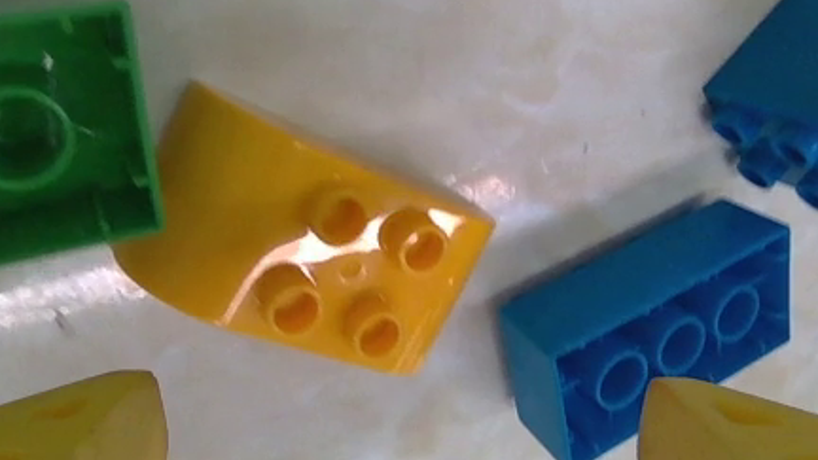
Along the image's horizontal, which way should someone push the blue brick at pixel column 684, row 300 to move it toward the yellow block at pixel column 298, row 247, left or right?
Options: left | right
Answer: left
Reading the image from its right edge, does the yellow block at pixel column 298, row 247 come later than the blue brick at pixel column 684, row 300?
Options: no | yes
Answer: yes
